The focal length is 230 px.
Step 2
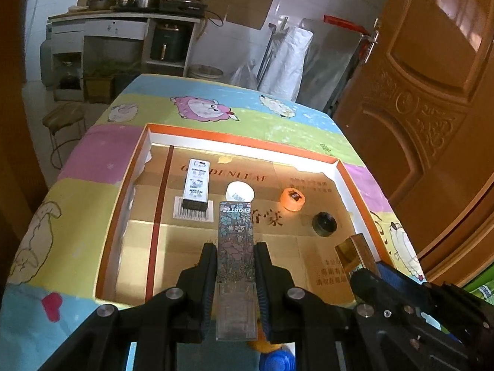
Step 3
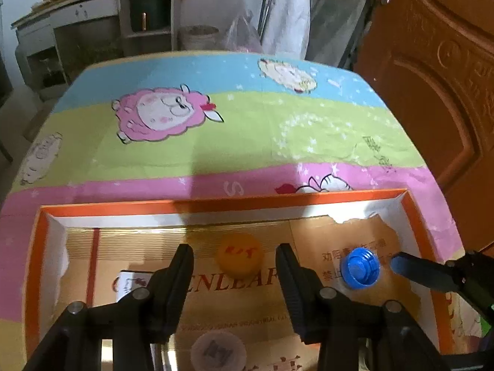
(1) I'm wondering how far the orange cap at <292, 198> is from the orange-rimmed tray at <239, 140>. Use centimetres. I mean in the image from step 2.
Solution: 10.9 cm
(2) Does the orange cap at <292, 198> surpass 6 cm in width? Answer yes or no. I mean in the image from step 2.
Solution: no
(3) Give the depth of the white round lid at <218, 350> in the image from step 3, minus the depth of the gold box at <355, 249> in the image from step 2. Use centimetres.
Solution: -2.8 cm
